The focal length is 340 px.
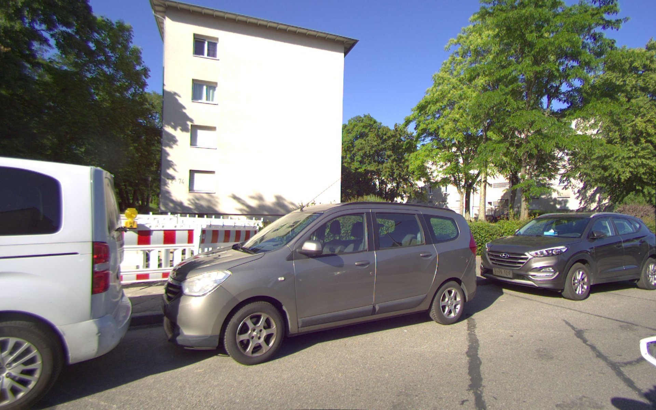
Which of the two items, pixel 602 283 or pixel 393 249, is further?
pixel 602 283

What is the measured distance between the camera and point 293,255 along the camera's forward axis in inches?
146

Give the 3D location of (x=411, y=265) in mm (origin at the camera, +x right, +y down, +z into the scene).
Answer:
(1086, 744, 4486)

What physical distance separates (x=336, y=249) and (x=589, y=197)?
43.1 meters

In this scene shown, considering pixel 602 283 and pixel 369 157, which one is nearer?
pixel 602 283

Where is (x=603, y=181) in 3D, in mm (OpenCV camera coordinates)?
(23837, -2162, 29407)

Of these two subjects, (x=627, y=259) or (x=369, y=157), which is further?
(x=369, y=157)

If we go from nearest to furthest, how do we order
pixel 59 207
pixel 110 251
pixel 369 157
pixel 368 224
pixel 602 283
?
pixel 59 207
pixel 110 251
pixel 368 224
pixel 602 283
pixel 369 157

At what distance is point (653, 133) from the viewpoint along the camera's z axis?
25283mm

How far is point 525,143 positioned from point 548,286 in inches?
441

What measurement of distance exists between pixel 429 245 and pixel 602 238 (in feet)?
15.6

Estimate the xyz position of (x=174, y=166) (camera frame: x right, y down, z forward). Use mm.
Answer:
(-9632, -2403, 20779)

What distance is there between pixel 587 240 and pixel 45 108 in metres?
27.8

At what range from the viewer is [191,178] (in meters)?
21.3

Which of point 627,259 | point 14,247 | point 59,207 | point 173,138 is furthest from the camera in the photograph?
point 173,138

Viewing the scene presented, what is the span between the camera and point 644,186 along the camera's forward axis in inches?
1039

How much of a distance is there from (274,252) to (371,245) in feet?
4.11

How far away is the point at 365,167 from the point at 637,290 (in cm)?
3955

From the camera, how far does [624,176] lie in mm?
27962

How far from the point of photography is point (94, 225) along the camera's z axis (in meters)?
2.83

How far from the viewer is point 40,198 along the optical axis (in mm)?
2616

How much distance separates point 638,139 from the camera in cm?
2582

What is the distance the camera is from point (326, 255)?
12.7 ft
